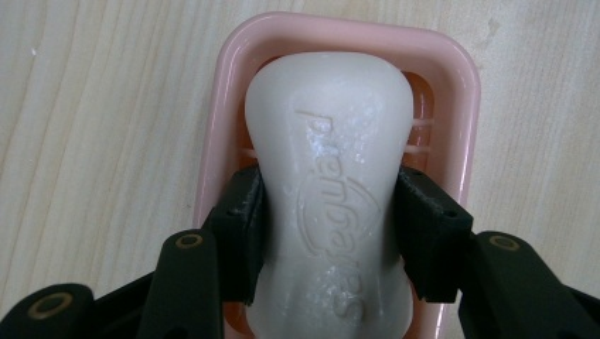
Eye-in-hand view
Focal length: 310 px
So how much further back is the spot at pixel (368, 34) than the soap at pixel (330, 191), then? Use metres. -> 0.027 meters.
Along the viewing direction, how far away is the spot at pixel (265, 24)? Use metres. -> 0.099 meters.
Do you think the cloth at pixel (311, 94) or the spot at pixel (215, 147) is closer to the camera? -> Not in view.
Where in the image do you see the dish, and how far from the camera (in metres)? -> (218, 141), 0.103 meters
